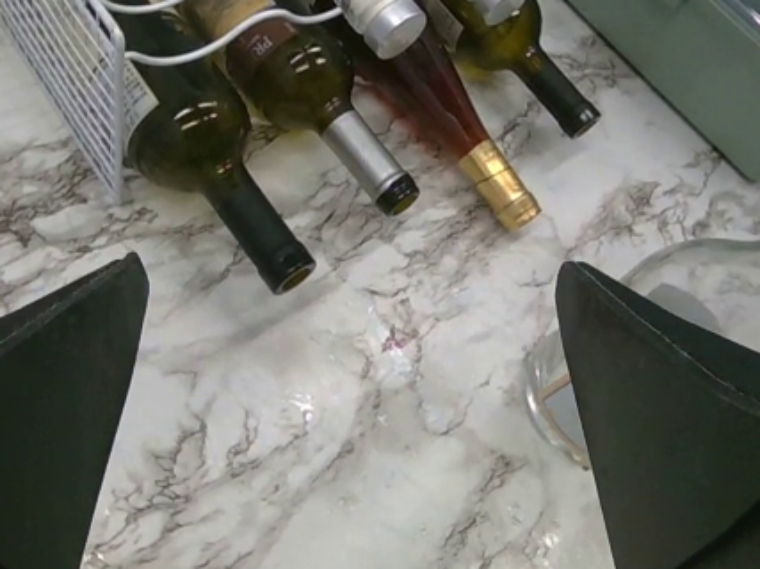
(1) Which half, top or bottom, does the black-necked bottle at 187,120 occupy after the frame is given a three-quarter turn anticlockwise?
Solution: top
(2) Which sits closer to the frame's right border: the gold cap at 488,168 or the black-necked bottle at 187,120?
Solution: the gold cap
